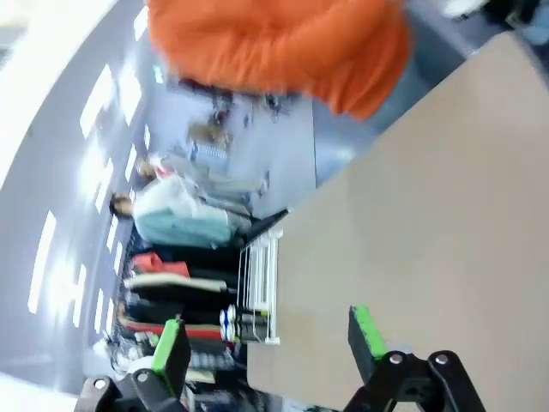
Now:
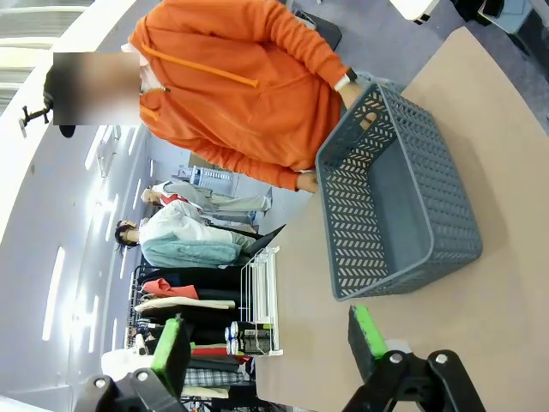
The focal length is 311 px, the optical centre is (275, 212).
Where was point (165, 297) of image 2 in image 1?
[156, 273]
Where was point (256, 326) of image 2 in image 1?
[253, 312]
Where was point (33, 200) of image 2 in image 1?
[28, 166]
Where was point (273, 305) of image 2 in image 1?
[272, 291]
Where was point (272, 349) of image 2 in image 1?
[268, 337]
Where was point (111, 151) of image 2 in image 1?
[110, 119]
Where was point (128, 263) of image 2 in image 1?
[118, 236]
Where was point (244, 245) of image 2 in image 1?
[239, 226]
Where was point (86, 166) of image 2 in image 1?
[84, 134]
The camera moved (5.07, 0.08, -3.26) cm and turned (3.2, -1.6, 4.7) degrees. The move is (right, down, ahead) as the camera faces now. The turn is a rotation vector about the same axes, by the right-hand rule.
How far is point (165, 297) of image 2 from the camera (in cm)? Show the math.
In image 1: (156, 273)
Lens distortion: too large to triangulate
Depth by eye ≈ 184.1 cm
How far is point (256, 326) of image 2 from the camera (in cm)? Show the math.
In image 1: (253, 312)
Lens distortion: too large to triangulate
Depth by eye ≈ 100.3 cm
